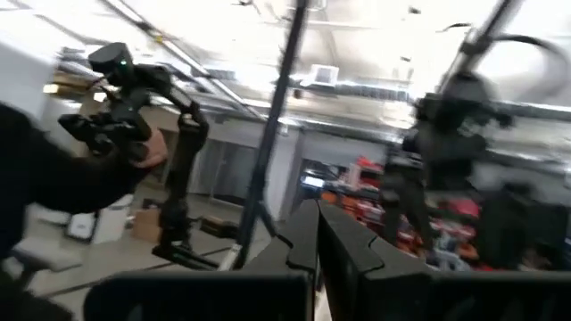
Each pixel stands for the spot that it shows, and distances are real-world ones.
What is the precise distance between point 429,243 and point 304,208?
0.310 m

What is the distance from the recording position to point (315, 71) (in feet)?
12.329

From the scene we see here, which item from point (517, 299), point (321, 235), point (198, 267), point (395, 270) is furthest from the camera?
point (198, 267)

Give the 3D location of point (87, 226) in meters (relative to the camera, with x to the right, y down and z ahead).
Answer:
(-2.168, 0.697, 3.123)

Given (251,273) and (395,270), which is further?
(395,270)

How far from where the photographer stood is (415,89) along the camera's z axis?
11.886 ft

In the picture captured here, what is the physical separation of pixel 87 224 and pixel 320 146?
3.547 metres

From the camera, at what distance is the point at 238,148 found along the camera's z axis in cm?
516.3

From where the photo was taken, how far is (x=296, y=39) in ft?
2.742

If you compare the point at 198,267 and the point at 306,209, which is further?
the point at 198,267

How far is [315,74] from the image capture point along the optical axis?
3.747m

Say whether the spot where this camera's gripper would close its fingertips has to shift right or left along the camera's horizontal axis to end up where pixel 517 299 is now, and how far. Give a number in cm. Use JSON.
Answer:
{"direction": "right", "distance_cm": 1.8}

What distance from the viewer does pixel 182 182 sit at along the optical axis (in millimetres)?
840

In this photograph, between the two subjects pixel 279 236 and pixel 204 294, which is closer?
pixel 204 294

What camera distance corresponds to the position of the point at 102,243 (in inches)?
126.14

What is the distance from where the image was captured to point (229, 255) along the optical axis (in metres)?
0.764

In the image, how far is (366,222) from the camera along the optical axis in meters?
2.396

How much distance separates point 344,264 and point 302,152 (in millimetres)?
5101

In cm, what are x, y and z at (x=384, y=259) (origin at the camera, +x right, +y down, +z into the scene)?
(2.1, 2.1, 6.2)

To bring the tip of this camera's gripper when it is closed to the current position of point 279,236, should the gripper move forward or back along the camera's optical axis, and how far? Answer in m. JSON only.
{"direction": "back", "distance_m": 0.036}

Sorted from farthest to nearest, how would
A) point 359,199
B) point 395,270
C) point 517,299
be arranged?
1. point 359,199
2. point 395,270
3. point 517,299

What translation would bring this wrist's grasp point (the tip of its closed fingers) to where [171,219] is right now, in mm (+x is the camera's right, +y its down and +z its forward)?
(-353, 153, 748)

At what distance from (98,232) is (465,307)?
3.778 metres

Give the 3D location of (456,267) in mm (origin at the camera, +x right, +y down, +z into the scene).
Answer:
(1190, 735, 2008)

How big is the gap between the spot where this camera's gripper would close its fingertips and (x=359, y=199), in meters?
2.495

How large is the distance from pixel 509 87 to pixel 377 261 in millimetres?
4054
